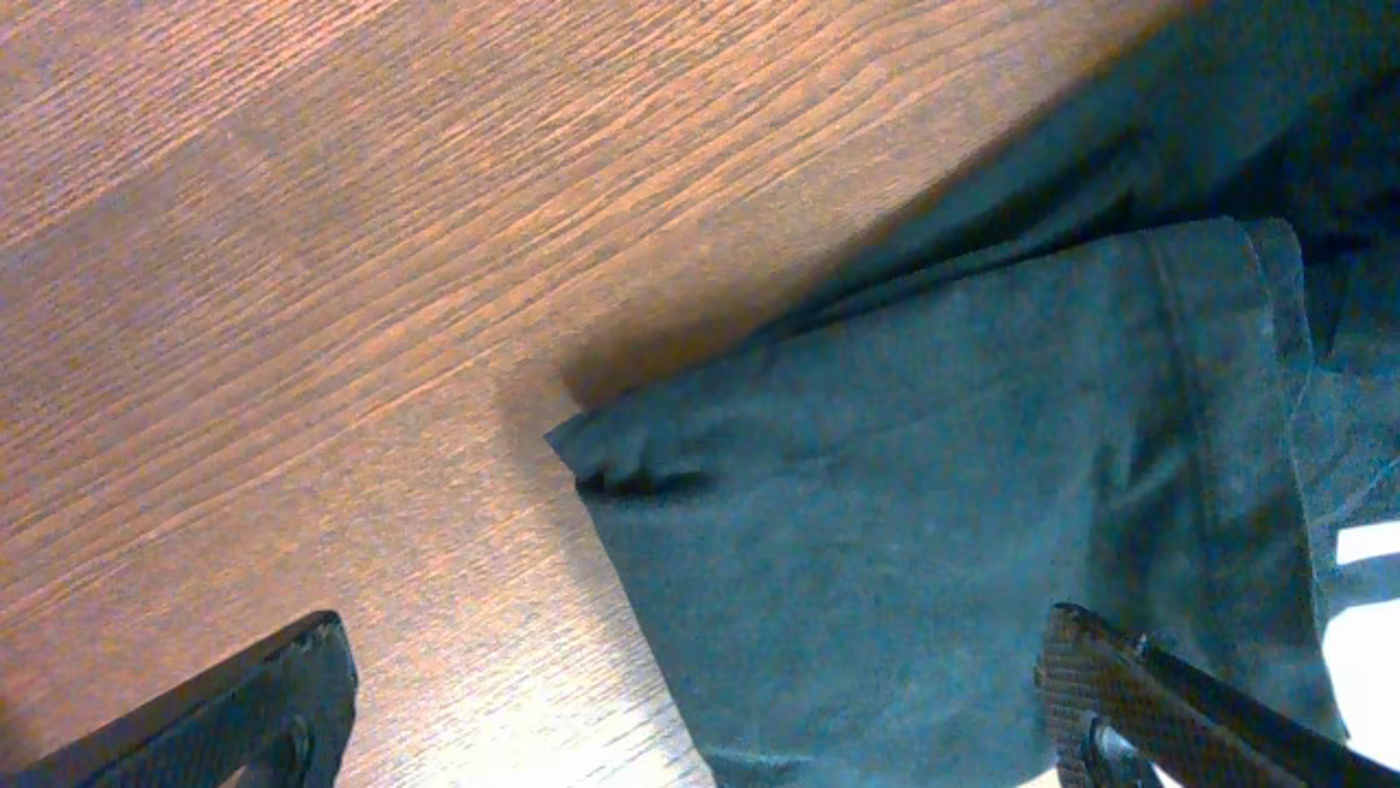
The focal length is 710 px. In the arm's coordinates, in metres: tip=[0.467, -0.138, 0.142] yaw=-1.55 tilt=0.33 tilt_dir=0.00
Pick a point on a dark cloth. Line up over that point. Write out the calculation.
Dark cloth: pixel (1066, 412)
Where the gripper would land: (696, 449)
Gap right in the picture ≈ 0.112 m
Gap up in the picture ≈ 0.014 m
Picture right, in the arm's axes = (cos(yaw), sin(yaw)) = (cos(-1.55), sin(-1.55)) = (0.021, -1.000)
Picture up, in the arm's axes = (-sin(yaw), cos(yaw)) = (1.000, 0.021)
Move = gap right × picture right + gap up × picture up = 0.112 × (0.021, -1.000) + 0.014 × (1.000, 0.021) = (0.016, -0.112) m
New position = tip + move = (0.467, -0.138) + (0.016, -0.112) = (0.483, -0.250) m
Length of the move = √(0.016² + (-0.112)²) = 0.113 m
Lined up before moving (within 0.02 m)? 0.113 ≥ 0.02, so no
